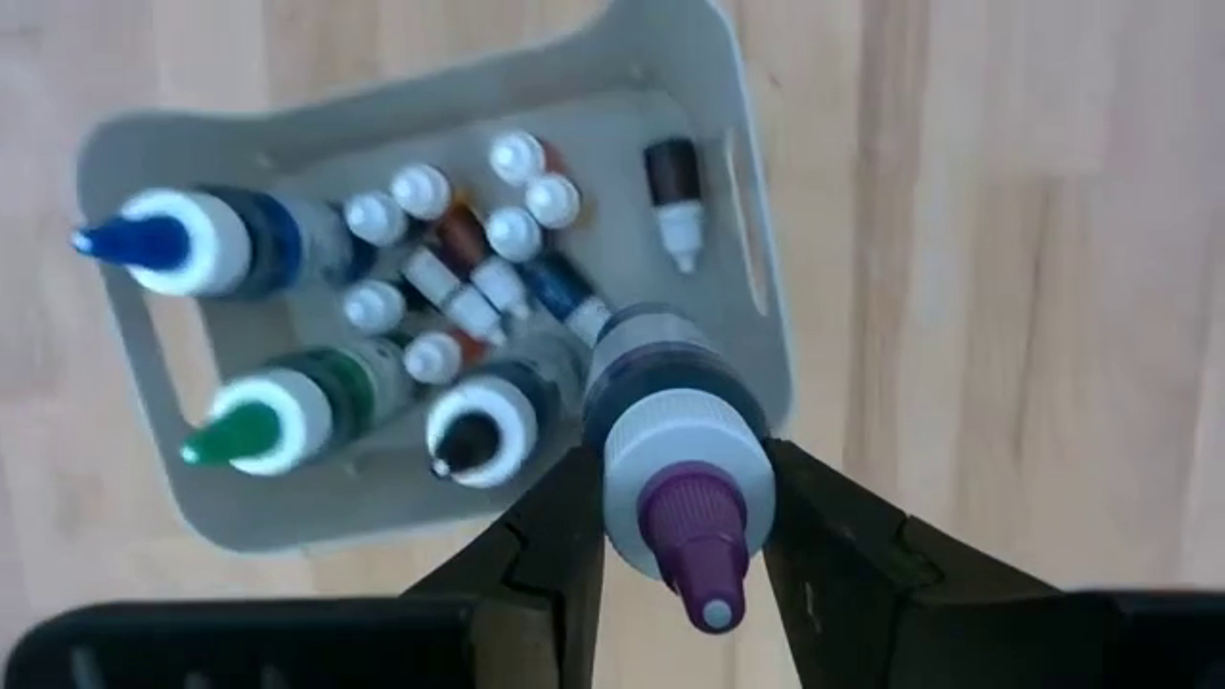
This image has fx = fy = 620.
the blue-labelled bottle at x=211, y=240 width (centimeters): 3.1
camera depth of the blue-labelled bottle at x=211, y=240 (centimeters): 16.4
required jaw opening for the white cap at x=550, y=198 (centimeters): 2.1
